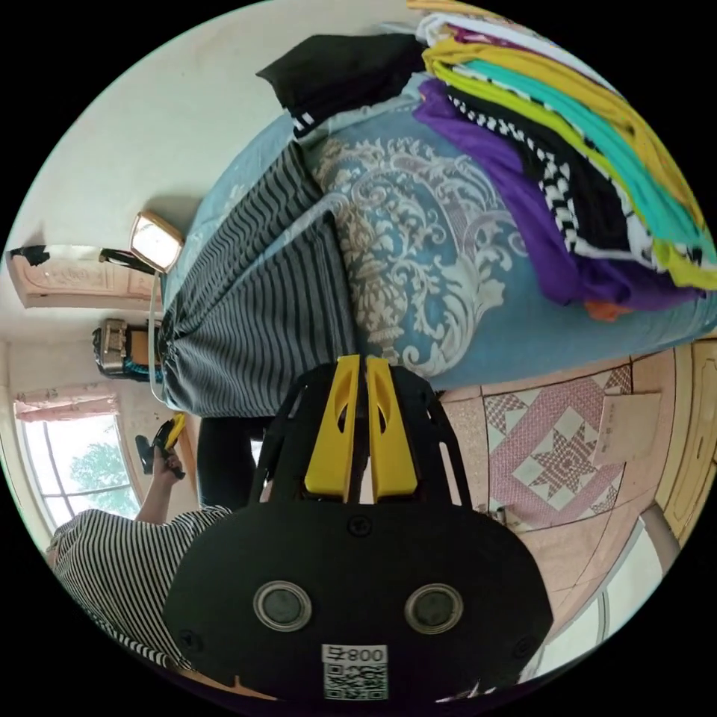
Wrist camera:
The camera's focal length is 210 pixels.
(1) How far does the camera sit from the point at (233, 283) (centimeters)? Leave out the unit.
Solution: 36.6
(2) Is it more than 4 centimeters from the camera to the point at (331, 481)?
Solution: yep
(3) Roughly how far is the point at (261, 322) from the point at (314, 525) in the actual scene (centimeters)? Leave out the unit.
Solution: 31.9
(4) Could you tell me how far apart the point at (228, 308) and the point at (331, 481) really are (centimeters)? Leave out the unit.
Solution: 43.1
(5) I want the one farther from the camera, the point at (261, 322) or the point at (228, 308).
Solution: point at (228, 308)
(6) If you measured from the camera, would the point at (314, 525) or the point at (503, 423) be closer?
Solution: point at (314, 525)
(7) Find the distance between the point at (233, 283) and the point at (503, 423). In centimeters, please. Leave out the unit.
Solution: 82.0
